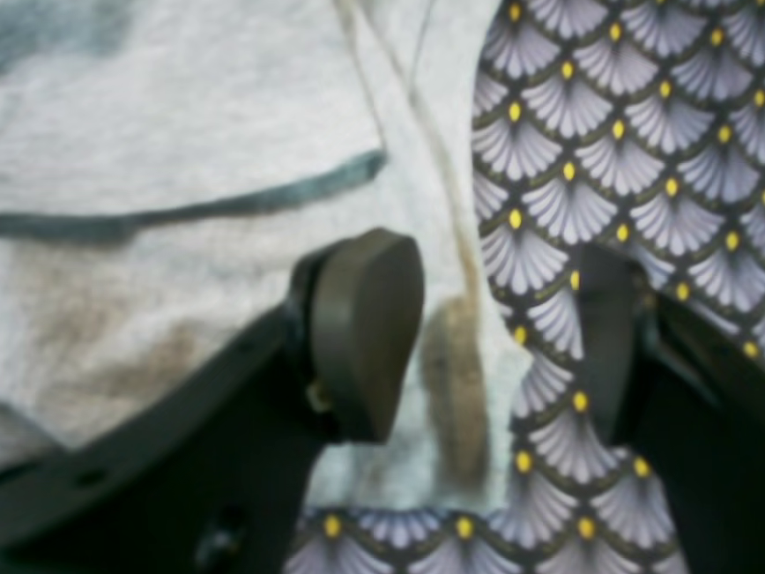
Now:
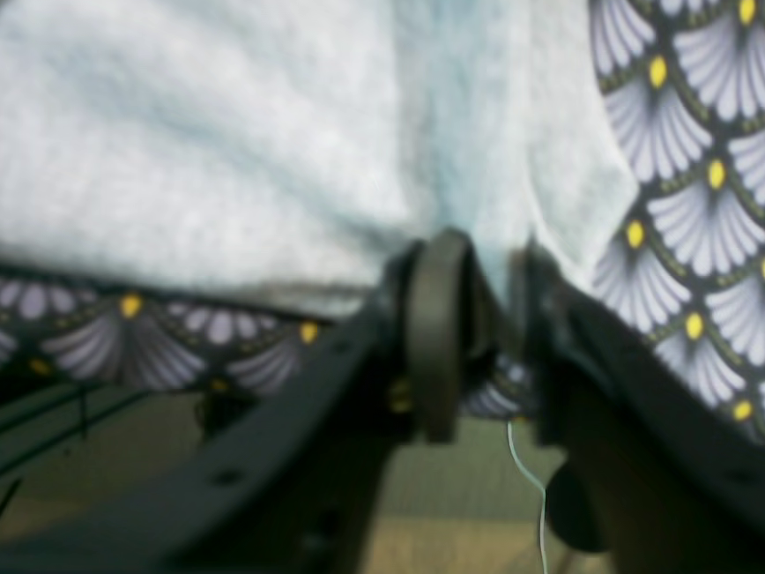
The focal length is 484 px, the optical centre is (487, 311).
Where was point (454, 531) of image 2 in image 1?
out of view
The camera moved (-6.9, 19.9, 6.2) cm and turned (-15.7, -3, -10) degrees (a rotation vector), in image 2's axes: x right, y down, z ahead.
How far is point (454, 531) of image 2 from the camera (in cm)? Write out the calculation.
Same point in image 1: out of view, so can't triangulate
Depth by eye ≈ 80.8 cm
